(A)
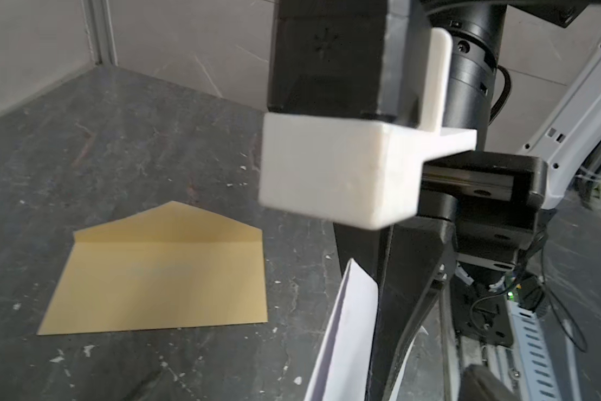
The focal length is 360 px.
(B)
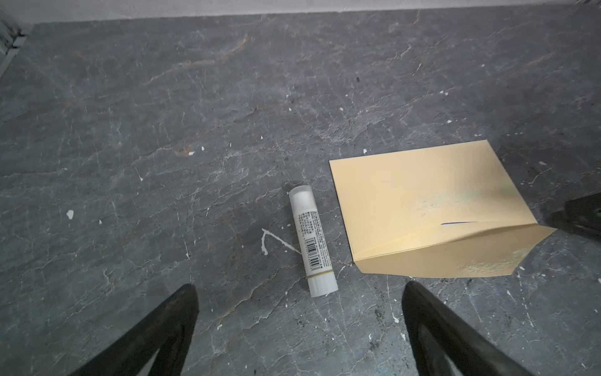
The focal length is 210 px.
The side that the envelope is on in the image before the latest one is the left.
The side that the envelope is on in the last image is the right.
